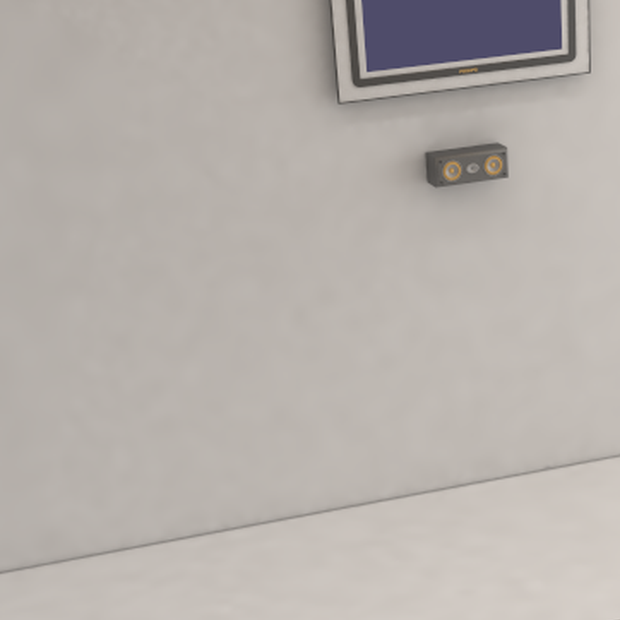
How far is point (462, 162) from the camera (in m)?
5.804
